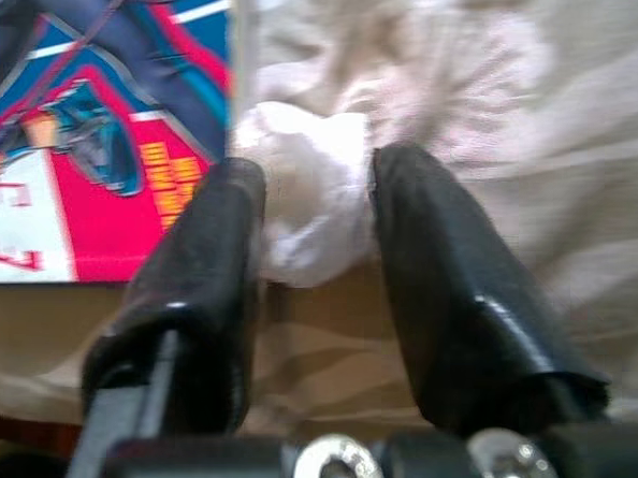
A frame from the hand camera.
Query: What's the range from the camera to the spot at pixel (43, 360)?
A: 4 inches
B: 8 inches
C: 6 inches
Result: C
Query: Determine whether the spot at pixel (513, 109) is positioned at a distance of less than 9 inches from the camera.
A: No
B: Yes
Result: B
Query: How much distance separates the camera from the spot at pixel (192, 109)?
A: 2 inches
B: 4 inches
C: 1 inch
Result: B
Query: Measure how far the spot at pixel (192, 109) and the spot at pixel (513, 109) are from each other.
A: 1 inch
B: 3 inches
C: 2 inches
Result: B
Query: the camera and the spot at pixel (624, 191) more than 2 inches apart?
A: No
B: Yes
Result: B
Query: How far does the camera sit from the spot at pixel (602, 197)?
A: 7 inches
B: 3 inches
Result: B
